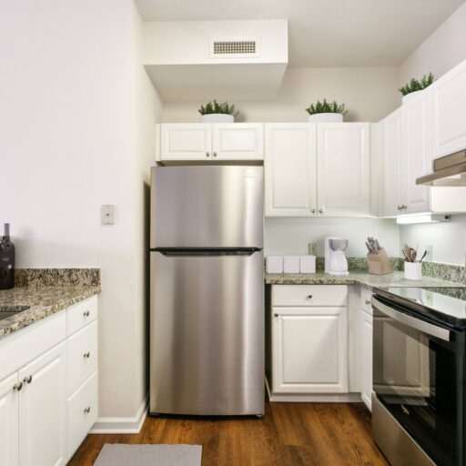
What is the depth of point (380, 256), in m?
2.717
